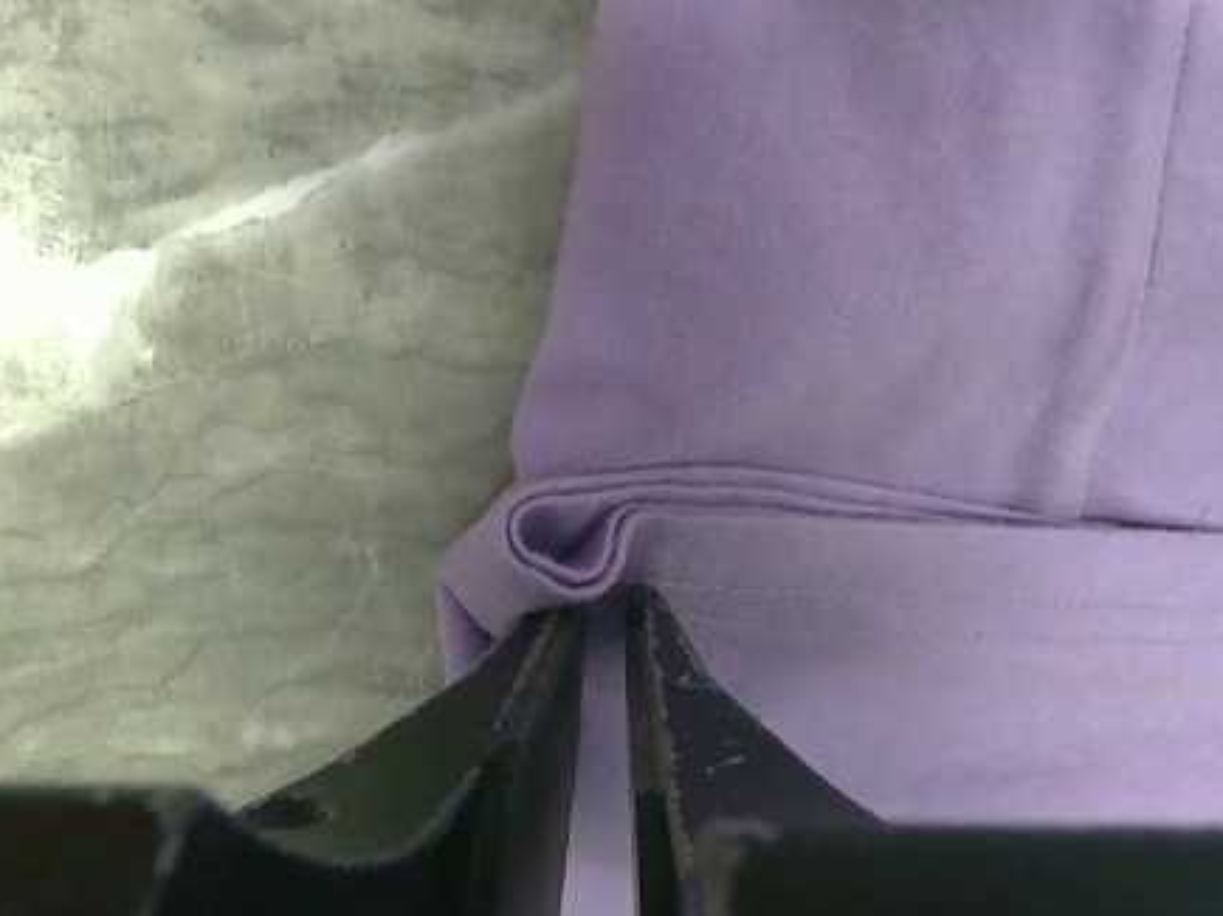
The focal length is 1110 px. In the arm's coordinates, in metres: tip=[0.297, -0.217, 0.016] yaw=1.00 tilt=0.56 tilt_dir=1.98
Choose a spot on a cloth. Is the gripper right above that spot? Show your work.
Cloth: at (1046, 359)
Spot straight below the gripper: (594, 600)
Gap right in the picture ≈ 0.063 m
Gap up in the picture ≈ 0.030 m
Picture right, in the arm's axes = (cos(yaw), sin(yaw)) = (cos(1.00), sin(1.00)) = (0.540, 0.841)
Picture up, in the arm's axes = (-sin(yaw), cos(yaw)) = (-0.841, 0.540)
Move = gap right * picture right + gap up * picture up = 0.063 * (0.540, 0.841) + 0.030 * (-0.841, 0.540) = (0.009, 0.069) m
Goal = tip + move = (0.297, -0.217) + (0.009, 0.069) = (0.306, -0.148) m
Distance to move = sqrt(0.009^2 + 0.069^2) = 0.070 m
Lined up (within 0.02 m)? 0.070 >= 0.02, so no
